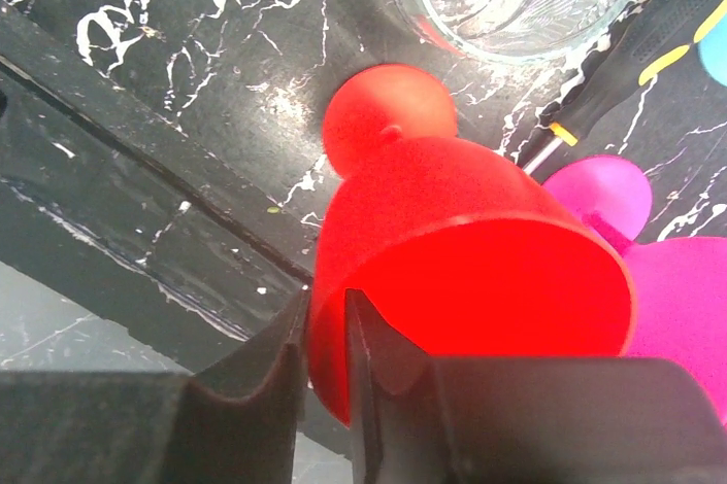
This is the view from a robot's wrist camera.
What's the distance between the gripper's fingertips and the screwdriver seen at x=684, y=12? I need it in mm. Just the number.
=> 218
